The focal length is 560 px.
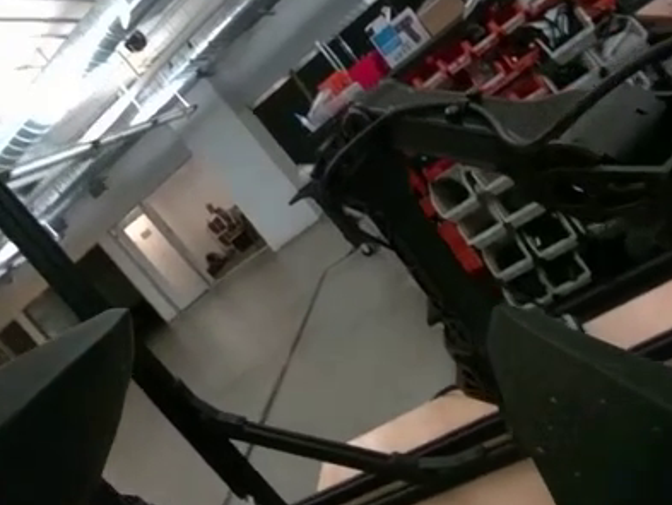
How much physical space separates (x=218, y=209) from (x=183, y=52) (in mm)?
1561

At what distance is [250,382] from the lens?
412.6 cm

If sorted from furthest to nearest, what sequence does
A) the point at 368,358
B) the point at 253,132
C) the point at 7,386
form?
the point at 253,132, the point at 368,358, the point at 7,386

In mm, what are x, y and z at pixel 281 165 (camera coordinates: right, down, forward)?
(-564, -875, 5473)

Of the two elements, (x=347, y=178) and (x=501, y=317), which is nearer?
(x=501, y=317)

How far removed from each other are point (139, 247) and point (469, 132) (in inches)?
210.63

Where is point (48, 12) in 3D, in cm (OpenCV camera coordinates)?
(-195.5, -163.6, 343.9)

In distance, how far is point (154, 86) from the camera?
199.50 inches

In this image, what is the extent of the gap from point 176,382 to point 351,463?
243mm

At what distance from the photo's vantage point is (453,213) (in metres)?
2.239

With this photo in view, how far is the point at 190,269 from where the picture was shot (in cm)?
545.8

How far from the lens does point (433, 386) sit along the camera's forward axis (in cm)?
256.8

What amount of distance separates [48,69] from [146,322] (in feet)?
8.947

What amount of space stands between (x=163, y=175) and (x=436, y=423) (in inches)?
195.39

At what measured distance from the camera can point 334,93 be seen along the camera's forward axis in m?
2.576

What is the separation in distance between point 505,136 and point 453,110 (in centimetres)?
5.6

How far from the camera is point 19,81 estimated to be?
369.9 cm

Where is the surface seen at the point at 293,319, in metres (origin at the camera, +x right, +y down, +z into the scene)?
(-0.386, 0.572, 4.759)

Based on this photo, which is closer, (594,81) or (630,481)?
(630,481)

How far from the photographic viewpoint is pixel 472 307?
0.594m

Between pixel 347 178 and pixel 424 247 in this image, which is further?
pixel 424 247

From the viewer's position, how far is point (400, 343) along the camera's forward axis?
10.241 feet

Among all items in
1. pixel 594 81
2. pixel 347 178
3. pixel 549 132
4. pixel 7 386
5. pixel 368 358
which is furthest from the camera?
pixel 368 358
